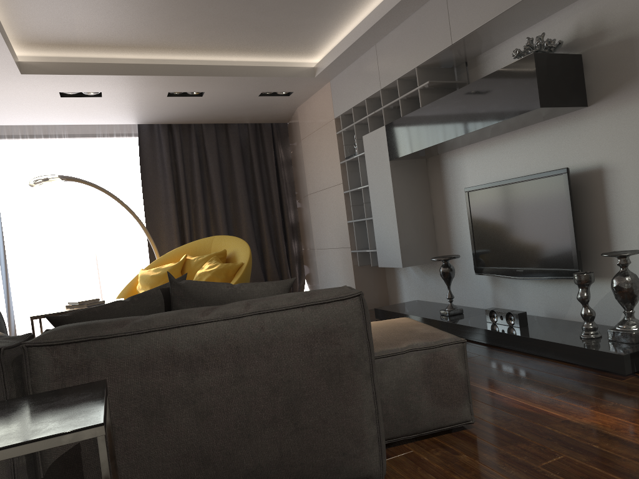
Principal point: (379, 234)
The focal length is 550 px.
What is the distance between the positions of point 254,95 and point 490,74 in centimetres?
337

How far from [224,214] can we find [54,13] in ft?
12.1

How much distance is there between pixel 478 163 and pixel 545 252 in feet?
3.50

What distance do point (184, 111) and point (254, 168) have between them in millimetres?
1398

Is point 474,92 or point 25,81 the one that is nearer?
point 474,92

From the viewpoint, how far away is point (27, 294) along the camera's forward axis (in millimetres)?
6514

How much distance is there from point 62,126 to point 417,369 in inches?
252

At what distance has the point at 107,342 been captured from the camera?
165 centimetres

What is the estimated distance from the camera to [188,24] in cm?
441

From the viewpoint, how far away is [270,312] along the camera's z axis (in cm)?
179

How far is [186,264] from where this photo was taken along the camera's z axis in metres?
5.65

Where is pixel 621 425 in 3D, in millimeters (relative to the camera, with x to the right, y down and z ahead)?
(949, 750, 2155)

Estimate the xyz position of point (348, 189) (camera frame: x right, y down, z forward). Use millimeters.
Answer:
(-339, -477, 5936)

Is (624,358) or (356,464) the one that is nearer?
(356,464)

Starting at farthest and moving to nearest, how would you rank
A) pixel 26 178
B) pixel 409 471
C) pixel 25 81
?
pixel 26 178, pixel 25 81, pixel 409 471

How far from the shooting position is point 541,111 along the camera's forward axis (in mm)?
3289

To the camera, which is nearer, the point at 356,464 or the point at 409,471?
the point at 356,464

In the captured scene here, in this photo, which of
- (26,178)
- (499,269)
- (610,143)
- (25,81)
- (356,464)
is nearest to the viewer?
(356,464)

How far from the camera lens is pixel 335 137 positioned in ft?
19.5

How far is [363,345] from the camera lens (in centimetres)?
186

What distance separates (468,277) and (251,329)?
10.3 feet

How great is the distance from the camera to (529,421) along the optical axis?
90.9 inches

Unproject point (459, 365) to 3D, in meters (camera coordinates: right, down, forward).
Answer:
(0.33, 0.54, 2.27)
